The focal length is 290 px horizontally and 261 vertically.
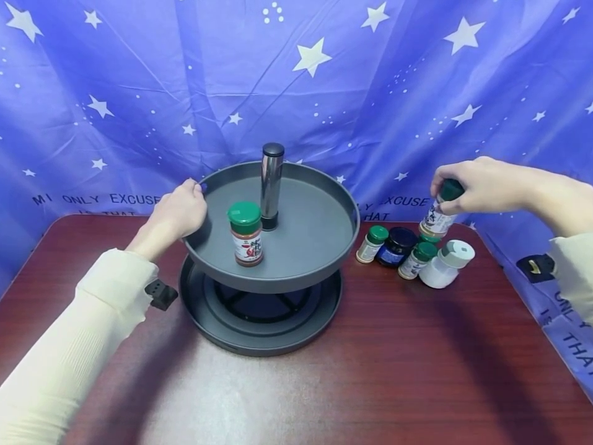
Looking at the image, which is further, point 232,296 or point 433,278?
point 433,278

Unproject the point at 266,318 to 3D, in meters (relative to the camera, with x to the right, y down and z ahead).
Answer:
(-0.054, 0.191, 0.518)

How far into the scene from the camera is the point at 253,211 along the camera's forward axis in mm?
315

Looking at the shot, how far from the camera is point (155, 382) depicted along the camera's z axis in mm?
429

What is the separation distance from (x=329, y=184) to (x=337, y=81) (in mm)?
164

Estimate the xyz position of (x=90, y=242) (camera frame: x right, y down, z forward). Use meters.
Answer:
(-0.422, 0.045, 0.559)

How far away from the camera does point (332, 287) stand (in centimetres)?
59.2

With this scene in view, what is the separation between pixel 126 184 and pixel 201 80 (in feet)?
1.055

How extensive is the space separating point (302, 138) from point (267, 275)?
0.271m

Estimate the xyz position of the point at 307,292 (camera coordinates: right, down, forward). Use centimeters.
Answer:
(2.1, 15.0, 56.4)

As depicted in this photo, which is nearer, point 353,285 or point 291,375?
point 291,375

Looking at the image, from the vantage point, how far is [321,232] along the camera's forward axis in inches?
16.69

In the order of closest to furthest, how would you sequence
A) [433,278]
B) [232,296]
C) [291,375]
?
[291,375], [232,296], [433,278]

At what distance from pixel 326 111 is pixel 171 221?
0.993ft

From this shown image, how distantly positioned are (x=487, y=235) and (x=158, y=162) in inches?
29.01

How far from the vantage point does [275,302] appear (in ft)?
1.765

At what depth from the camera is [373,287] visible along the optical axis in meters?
0.609

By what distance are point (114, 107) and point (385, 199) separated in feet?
1.856

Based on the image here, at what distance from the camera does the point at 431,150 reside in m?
0.563

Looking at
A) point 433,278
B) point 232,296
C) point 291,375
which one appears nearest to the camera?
point 291,375

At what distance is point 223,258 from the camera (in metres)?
0.383

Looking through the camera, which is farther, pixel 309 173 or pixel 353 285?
pixel 353 285

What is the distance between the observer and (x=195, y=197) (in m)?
0.385
